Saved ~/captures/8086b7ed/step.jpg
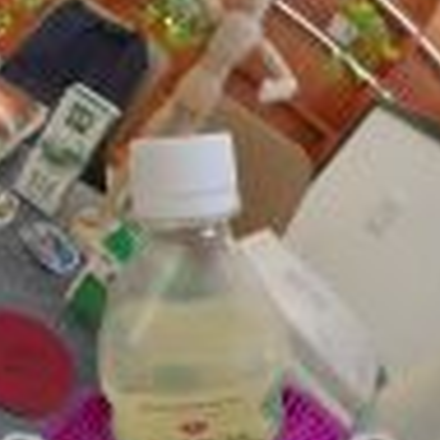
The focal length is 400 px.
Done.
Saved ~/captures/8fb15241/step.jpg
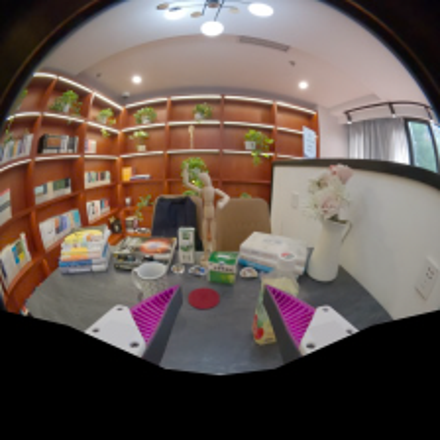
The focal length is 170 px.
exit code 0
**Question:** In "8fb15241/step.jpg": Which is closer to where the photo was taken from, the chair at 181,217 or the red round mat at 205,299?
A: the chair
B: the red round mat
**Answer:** B

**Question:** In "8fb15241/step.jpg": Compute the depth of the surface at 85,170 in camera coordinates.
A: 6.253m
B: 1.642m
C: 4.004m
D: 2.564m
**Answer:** B

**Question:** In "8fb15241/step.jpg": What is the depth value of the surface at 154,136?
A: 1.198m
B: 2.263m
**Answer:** B

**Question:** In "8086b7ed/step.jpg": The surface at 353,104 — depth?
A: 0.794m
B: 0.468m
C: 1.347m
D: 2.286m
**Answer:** D

